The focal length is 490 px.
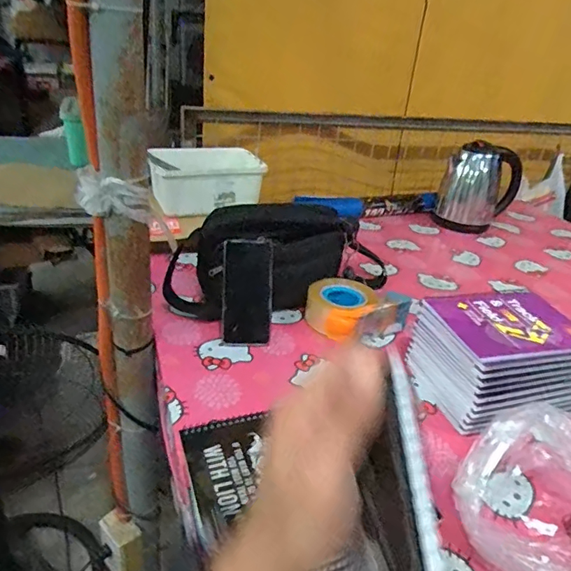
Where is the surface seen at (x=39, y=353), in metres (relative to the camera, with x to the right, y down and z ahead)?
(-0.374, 0.103, 0.742)

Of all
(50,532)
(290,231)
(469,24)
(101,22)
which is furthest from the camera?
(469,24)

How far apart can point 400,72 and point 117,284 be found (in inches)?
43.36

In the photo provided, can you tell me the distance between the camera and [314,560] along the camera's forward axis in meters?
0.202

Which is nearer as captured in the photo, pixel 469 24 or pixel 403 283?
pixel 403 283

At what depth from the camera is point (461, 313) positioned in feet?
2.273

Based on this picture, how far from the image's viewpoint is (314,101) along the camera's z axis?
4.702 ft

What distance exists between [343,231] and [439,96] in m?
0.891

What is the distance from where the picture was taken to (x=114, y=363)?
2.441 ft

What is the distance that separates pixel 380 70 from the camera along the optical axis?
1403mm

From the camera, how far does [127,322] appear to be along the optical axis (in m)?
0.691

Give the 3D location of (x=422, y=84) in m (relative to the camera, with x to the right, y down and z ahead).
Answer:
(0.403, -0.593, 1.437)

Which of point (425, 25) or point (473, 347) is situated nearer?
point (473, 347)

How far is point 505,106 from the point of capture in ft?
5.272

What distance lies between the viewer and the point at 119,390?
750 mm

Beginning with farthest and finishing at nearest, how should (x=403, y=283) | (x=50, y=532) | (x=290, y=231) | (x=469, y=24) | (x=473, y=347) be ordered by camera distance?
(x=469, y=24)
(x=50, y=532)
(x=403, y=283)
(x=290, y=231)
(x=473, y=347)

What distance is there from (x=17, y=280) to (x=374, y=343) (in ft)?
4.648

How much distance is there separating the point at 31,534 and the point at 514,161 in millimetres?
1555

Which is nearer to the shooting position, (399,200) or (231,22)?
(231,22)

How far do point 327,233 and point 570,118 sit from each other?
1.361 meters

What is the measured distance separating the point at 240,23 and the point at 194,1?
5.40 inches

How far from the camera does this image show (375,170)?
1443 mm

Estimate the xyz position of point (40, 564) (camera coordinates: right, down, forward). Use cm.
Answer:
(-60.1, 68.5, 119.8)
